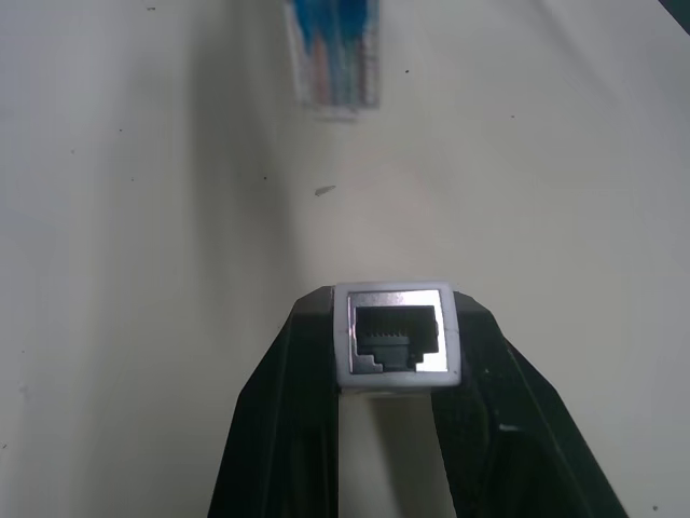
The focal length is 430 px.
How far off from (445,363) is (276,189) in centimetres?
7.8

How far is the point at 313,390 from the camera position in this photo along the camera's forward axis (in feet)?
0.210

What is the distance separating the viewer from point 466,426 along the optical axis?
0.226 ft

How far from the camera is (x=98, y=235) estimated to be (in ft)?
0.391

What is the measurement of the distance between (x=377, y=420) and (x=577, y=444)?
0.145ft

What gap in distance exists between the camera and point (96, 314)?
0.108 metres

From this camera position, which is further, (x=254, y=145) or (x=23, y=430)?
(x=254, y=145)

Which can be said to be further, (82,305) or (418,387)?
(82,305)

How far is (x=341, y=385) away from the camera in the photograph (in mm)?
73

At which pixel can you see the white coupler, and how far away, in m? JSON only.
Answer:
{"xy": [398, 336], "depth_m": 0.077}

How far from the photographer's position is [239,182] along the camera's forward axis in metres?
0.129

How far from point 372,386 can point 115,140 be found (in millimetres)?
117

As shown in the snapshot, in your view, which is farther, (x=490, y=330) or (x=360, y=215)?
(x=360, y=215)

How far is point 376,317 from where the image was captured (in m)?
0.076

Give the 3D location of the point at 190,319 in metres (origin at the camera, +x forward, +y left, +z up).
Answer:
(0.107, 0.039, -0.015)

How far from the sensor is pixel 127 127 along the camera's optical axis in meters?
0.138

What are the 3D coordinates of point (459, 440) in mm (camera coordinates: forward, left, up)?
(72, -20, -31)
